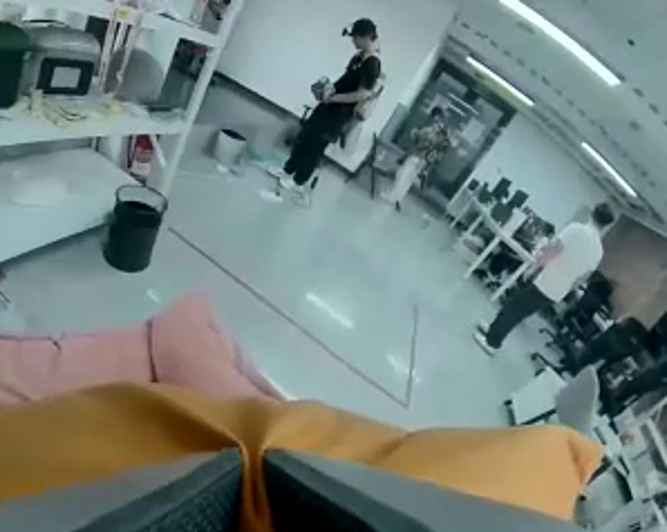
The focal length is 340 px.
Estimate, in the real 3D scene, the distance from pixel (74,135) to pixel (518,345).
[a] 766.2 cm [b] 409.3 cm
b

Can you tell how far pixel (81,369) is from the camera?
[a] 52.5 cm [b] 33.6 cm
a

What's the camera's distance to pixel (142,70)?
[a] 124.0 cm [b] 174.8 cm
a

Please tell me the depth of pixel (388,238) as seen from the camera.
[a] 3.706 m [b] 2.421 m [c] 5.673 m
a

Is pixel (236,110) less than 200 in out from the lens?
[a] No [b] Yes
b

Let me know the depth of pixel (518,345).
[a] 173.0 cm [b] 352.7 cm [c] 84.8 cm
b

